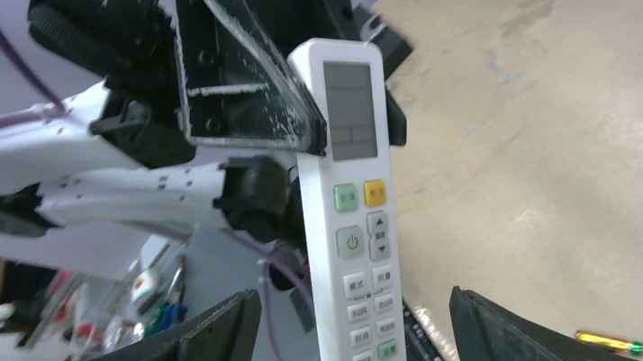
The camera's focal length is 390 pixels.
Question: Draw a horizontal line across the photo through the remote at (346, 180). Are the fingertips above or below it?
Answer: Below

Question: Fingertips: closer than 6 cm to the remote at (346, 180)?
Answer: Yes

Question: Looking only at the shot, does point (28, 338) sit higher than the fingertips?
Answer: No

